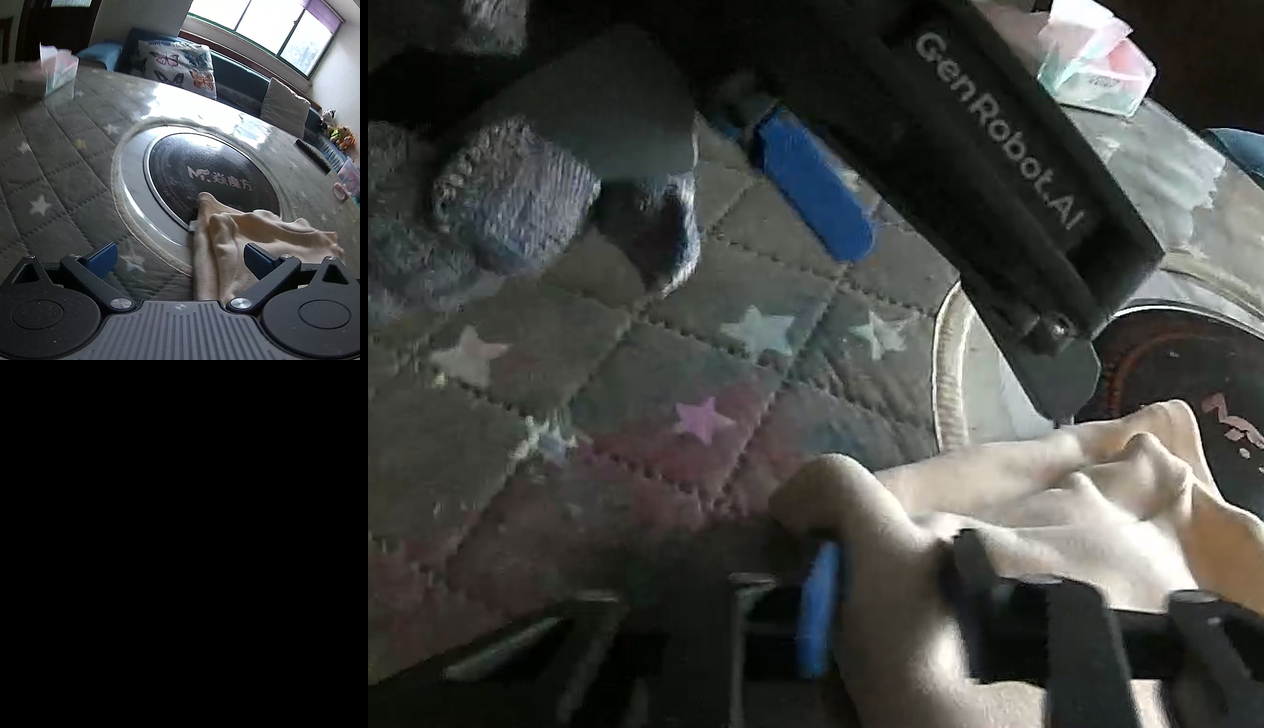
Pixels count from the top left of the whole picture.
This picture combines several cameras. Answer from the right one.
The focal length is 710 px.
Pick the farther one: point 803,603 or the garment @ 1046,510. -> The garment @ 1046,510 is further away.
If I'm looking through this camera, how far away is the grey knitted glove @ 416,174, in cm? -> That's 9.5 cm.
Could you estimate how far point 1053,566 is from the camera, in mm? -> Roughly 159 mm.
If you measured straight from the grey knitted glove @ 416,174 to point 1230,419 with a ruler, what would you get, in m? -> Around 0.310 m.
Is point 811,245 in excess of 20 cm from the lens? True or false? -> True
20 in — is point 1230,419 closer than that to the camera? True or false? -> True
